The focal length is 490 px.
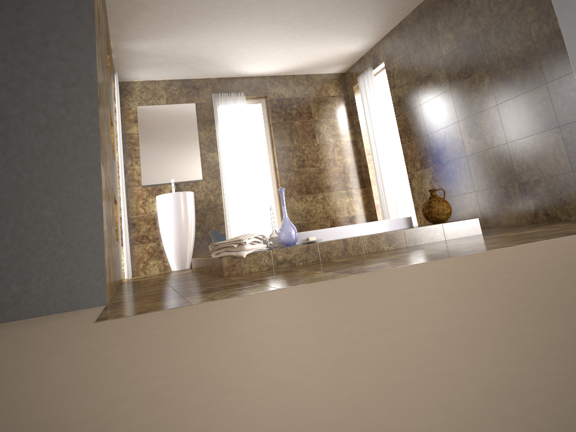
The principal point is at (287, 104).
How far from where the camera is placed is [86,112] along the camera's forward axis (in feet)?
8.44

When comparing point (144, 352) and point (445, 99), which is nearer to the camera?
point (144, 352)

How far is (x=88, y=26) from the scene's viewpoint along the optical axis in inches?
107

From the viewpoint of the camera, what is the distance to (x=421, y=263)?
2076 mm

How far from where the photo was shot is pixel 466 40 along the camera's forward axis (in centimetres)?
479

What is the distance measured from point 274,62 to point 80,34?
408 cm

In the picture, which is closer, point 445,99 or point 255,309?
point 255,309

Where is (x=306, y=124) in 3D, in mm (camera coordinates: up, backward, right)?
(-297, -7086, 275)

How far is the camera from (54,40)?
8.65 feet

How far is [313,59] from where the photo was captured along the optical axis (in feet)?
22.1

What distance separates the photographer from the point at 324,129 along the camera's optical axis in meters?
7.14

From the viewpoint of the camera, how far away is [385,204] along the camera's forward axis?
6.40m

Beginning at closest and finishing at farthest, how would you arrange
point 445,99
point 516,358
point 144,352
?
point 516,358
point 144,352
point 445,99

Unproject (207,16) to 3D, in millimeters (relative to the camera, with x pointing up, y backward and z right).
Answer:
(914, -5041, -837)

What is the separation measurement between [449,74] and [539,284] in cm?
416

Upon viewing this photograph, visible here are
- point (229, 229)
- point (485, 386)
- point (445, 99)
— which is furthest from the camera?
point (229, 229)

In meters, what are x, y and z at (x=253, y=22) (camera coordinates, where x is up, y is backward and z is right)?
(0.90, -5.34, -0.38)

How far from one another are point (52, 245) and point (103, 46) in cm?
168

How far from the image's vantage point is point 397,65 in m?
6.02

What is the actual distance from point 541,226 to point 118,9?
13.3ft

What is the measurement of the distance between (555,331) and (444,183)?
4.75 metres

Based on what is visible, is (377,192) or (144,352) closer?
(144,352)

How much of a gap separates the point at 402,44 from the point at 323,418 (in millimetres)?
5653
